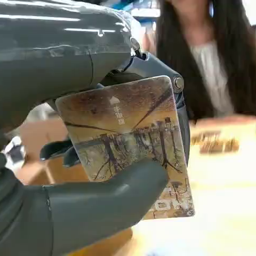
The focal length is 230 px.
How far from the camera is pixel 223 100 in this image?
0.623 m

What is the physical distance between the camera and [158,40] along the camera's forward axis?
25.96 inches

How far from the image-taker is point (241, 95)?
1.907 feet

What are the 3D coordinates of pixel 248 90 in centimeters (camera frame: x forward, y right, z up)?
(56.3, 31.8, 10.1)

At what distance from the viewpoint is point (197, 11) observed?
0.571m

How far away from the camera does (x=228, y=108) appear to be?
2.048ft

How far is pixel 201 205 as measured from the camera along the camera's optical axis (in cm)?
25.8

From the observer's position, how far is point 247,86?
1.846 feet

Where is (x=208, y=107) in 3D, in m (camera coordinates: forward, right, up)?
(0.648, 0.237, 0.061)

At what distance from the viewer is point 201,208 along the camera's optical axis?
25.1 centimetres

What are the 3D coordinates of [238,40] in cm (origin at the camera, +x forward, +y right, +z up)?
(54.1, 27.9, 22.3)

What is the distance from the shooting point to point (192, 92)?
65.1 centimetres
